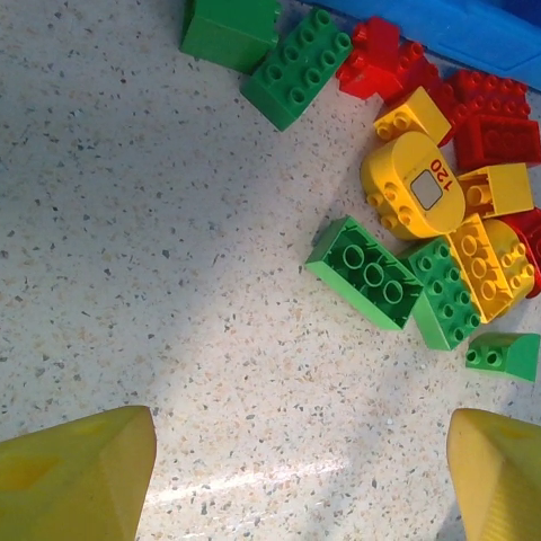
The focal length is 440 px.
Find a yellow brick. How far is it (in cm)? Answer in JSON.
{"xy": [498, 191], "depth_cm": 27.6}
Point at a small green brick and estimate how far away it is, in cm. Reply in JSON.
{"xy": [511, 354], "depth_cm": 26.9}
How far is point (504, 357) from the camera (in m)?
0.269
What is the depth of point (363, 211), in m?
0.267
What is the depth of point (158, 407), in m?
0.205
